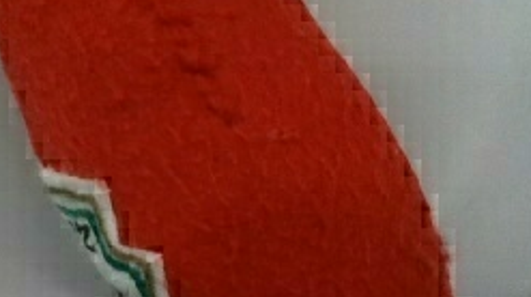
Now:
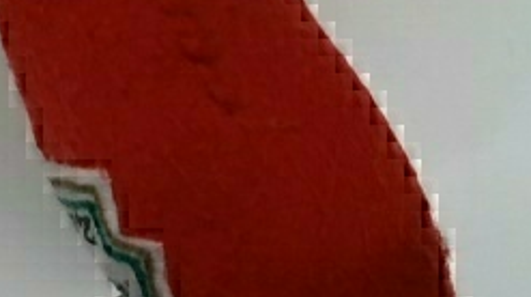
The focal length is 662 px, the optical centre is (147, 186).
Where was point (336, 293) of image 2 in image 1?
moved
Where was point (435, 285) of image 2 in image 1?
moved
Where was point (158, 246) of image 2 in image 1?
moved
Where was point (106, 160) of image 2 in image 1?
moved
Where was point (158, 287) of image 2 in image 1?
moved
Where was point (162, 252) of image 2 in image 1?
moved
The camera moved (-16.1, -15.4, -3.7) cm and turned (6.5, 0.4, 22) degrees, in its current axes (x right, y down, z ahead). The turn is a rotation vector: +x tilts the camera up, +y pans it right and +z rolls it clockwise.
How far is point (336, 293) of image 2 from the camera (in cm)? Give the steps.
In image 1: it moved, so can't triangulate
Depth ≈ 12.7 cm
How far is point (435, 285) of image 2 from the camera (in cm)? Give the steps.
In image 1: it moved, so can't triangulate
Depth ≈ 13.2 cm
